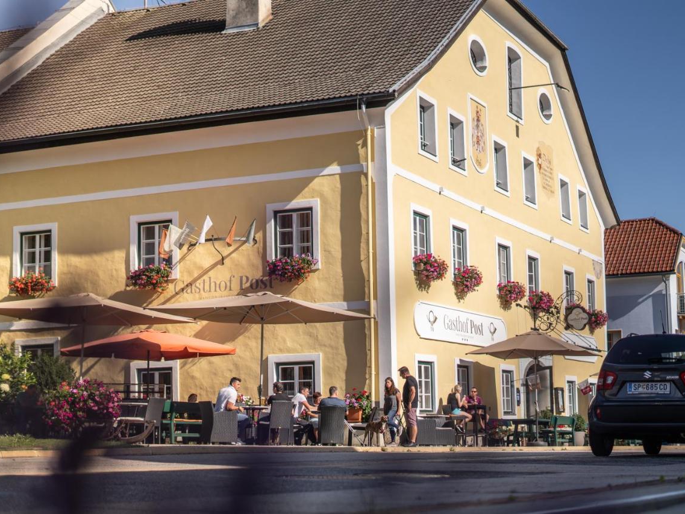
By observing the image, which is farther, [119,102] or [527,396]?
[527,396]

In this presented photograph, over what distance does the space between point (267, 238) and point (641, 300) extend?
25380mm

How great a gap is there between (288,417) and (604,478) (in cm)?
1077

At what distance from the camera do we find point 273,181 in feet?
70.2

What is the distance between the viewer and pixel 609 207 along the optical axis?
33367mm

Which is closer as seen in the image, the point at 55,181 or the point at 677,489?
the point at 677,489

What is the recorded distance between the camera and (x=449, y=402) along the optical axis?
22077mm

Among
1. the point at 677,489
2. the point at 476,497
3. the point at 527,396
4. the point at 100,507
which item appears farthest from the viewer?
the point at 527,396

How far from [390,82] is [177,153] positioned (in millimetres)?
4514

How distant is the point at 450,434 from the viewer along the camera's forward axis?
19.4m

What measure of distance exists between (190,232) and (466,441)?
6.39 metres

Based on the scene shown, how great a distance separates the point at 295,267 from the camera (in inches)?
814

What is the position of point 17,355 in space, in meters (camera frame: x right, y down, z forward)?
(-1.11, 0.34, 3.96)

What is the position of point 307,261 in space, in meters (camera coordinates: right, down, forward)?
(-0.62, 0.08, 20.73)

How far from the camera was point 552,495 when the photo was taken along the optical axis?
5.05 metres

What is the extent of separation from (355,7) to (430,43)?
3.66 meters

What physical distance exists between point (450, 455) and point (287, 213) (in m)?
9.10

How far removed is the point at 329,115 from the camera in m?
20.8

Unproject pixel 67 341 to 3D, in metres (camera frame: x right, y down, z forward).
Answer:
(-0.42, 0.13, 1.77)

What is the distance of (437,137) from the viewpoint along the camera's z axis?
22.8 meters

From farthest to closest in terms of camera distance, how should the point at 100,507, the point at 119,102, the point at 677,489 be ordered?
1. the point at 119,102
2. the point at 677,489
3. the point at 100,507

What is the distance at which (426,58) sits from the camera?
70.8ft

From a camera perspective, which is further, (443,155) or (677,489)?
(443,155)
